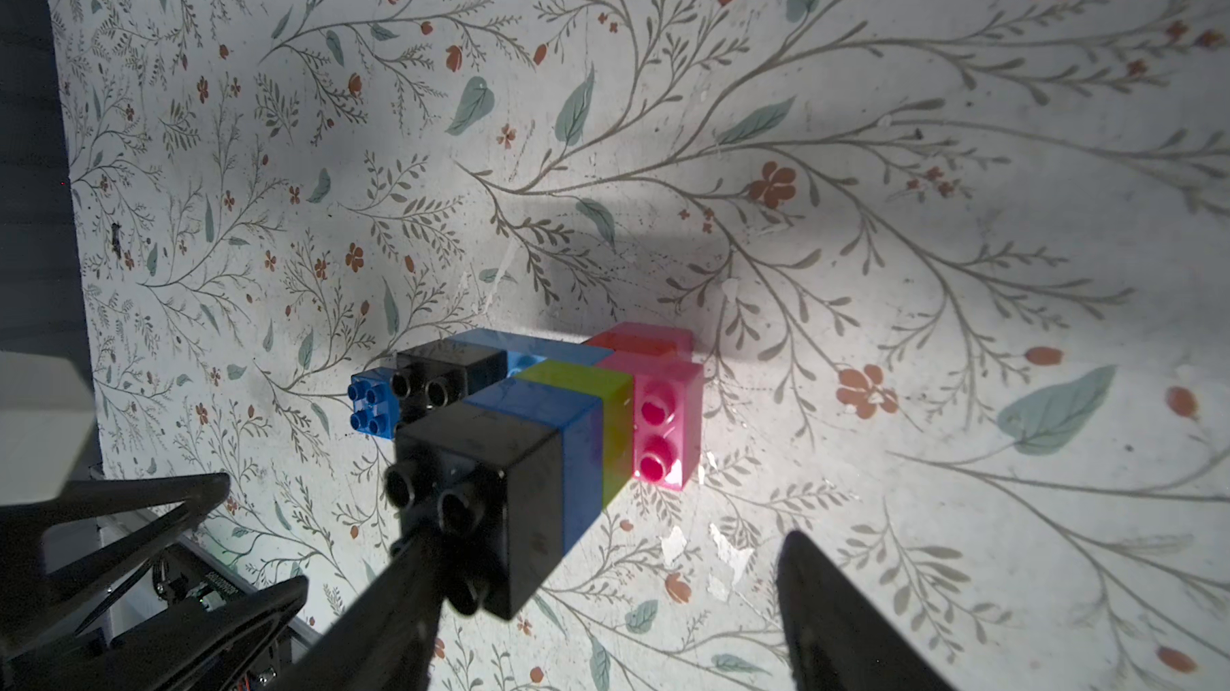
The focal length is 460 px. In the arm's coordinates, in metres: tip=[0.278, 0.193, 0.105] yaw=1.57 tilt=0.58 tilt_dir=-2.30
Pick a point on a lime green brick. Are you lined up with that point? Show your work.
Lime green brick: pixel (604, 383)
Going straight down, the gripper lands at: (687, 466)
Gap right in the image ≈ -0.021 m
Gap up in the image ≈ 0.024 m
Image right, in the arm's axes = (cos(yaw), sin(yaw)) = (cos(1.57), sin(1.57)) = (0.001, 1.000)
Image up, in the arm's axes = (-sin(yaw), cos(yaw)) = (-1.000, 0.001)
Move = gap right × image right + gap up × image up = -0.021 × (0.001, 1.000) + 0.024 × (-1.000, 0.001) = (-0.024, -0.021) m
Goal = tip + move = (0.278, 0.193) + (-0.024, -0.021) = (0.254, 0.172) m
Distance to move = √((-0.024)² + (-0.021)²) = 0.032 m
Lined up (within 0.02 m)? 0.032 ≥ 0.02, so no
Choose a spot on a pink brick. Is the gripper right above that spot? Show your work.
Pink brick: pixel (667, 380)
Going straight down, the gripper lands at: (687, 466)
Gap right in the image ≈ -0.006 m
Gap up in the image ≈ 0.024 m
Image right, in the arm's axes = (cos(yaw), sin(yaw)) = (cos(1.57), sin(1.57)) = (0.001, 1.000)
Image up, in the arm's axes = (-sin(yaw), cos(yaw)) = (-1.000, 0.001)
Move = gap right × image right + gap up × image up = -0.006 × (0.001, 1.000) + 0.024 × (-1.000, 0.001) = (-0.024, -0.006) m
Goal = tip + move = (0.278, 0.193) + (-0.024, -0.006) = (0.254, 0.187) m
Distance to move = √((-0.024)² + (-0.006)²) = 0.025 m
Lined up (within 0.02 m)? 0.025 ≥ 0.02, so no
